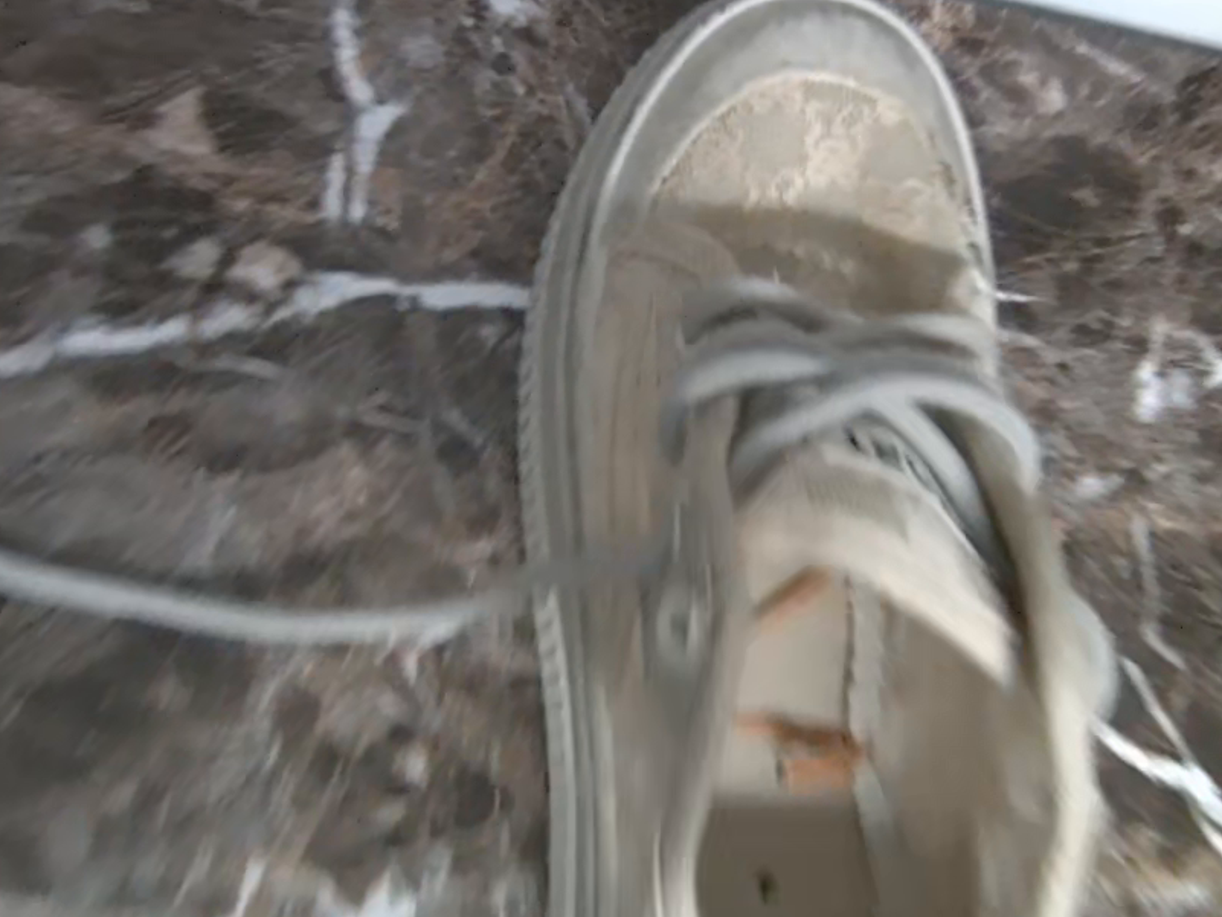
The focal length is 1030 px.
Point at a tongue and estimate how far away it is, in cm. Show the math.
Location: (841, 508)
Edges: (745, 502), (996, 585)
Size in the image = √((996 - 745)² + (585 - 502)²) = 264 px
Real size ≈ 3.9 cm
Distance = focal length · real size / size in the image = 1030 · 3.9 / 264 = 15.2 cm
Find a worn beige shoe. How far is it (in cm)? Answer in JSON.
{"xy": [830, 699], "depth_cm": 21.5}
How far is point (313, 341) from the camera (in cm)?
22.7
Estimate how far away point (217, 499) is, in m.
0.217
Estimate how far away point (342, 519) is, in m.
0.222
